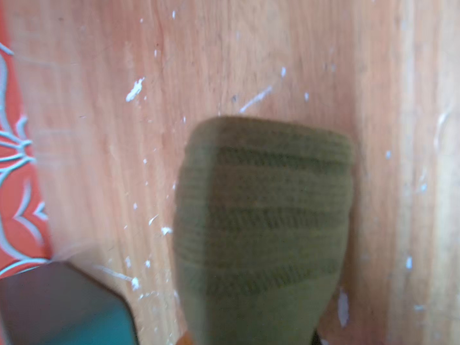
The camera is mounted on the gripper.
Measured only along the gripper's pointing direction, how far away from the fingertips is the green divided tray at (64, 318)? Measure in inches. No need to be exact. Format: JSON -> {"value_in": 3}
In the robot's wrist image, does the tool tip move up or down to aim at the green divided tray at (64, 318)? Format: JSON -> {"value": "down"}
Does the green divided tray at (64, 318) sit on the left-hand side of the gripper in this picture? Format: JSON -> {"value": true}
